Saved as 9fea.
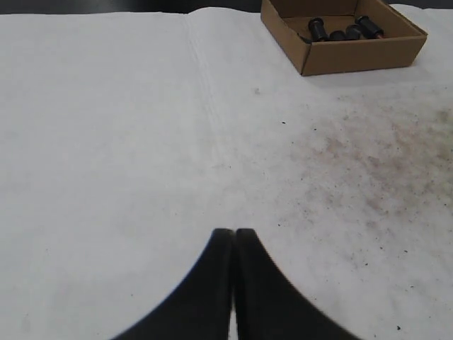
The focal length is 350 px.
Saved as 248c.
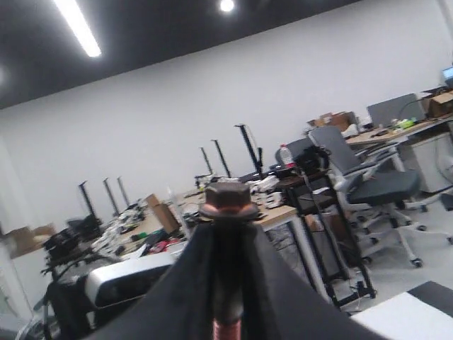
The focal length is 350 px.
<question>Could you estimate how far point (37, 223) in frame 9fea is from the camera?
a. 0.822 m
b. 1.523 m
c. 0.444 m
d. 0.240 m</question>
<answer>d.</answer>
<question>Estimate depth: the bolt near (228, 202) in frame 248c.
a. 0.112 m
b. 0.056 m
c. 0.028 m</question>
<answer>a.</answer>
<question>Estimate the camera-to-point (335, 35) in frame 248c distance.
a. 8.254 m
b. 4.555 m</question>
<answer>b.</answer>
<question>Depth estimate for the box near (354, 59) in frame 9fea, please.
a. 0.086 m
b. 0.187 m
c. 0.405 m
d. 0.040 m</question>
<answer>c.</answer>
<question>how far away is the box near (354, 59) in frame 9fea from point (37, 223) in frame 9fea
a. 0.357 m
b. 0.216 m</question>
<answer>a.</answer>
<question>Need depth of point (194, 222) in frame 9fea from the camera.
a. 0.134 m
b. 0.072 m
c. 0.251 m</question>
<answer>c.</answer>
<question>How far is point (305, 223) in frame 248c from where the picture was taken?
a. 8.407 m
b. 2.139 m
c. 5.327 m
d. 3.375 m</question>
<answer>b.</answer>
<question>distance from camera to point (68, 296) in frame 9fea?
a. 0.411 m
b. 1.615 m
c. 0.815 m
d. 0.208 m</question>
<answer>d.</answer>
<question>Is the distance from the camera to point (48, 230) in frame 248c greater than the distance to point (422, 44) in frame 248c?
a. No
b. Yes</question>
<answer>a.</answer>
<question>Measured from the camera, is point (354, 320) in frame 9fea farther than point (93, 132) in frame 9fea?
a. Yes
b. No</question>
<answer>b.</answer>
